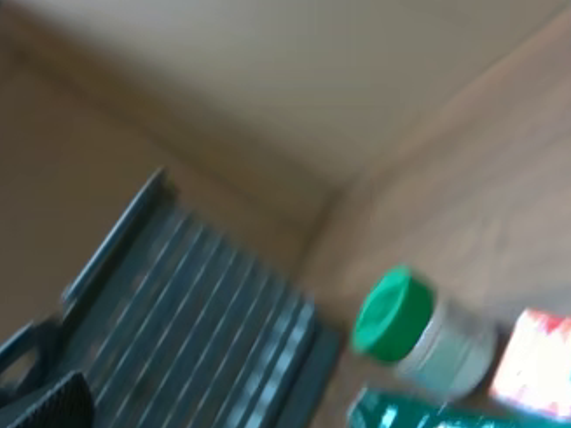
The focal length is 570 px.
What's the physical length of the jar located at (418,332)?
=> 9.9 centimetres
Give your best guess for how wide the jar located at (418,332) is.
=> 6.2 centimetres
distance from camera to the jar located at (418,332)?
=> 37.0 centimetres
